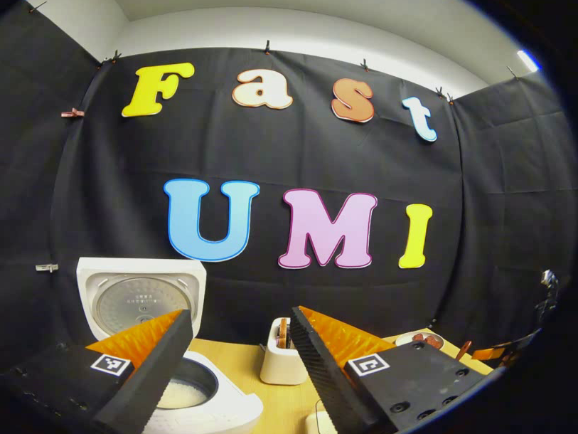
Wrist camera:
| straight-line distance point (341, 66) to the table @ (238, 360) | 138.6 cm |
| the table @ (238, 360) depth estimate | 57.9 cm |
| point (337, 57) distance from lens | 83.4 cm |
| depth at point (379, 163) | 82.9 cm |
